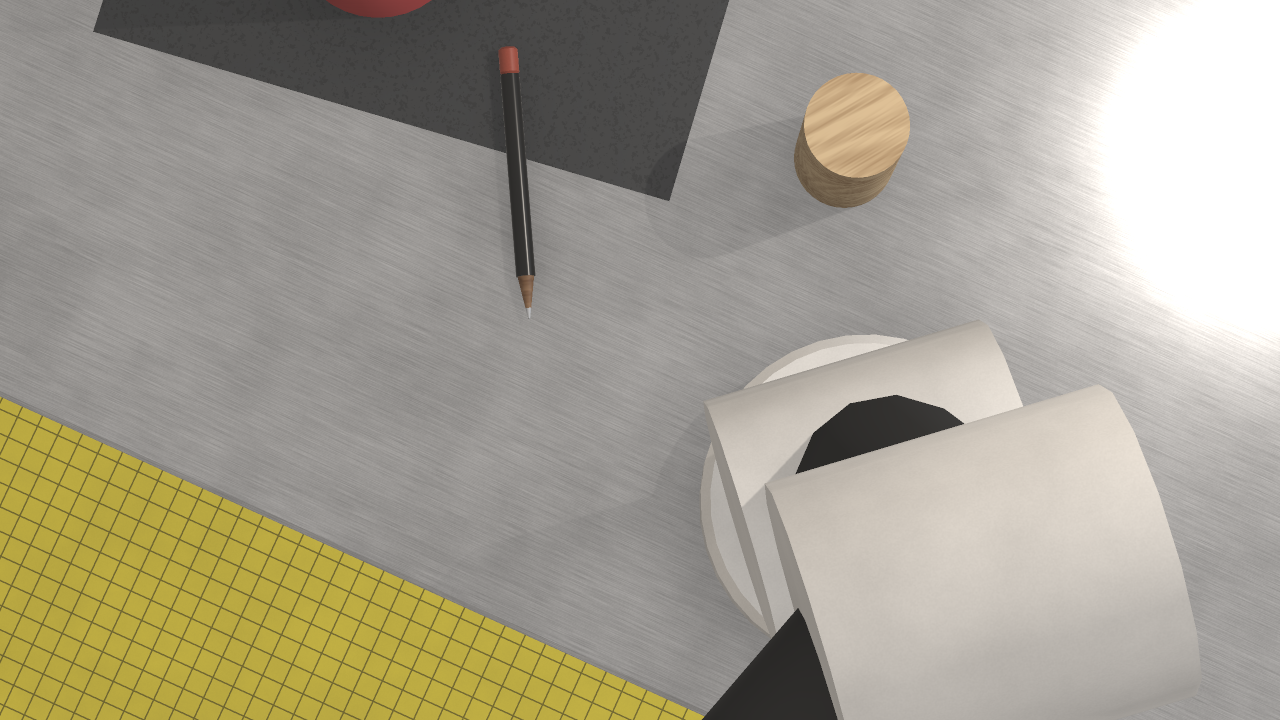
Relative to the camera, the pen at 517,172 is deeper than point 1168,534 by 1.4 ft.
Comparing how far point 132,468 and point 814,352 are from the camera, the nearer is point 814,352.
The photo places the cylinder at 851,139 at a depth of 4.9 ft.
Comparing how far point 1102,428 and point 763,418 are from the camera, the farther is point 763,418.
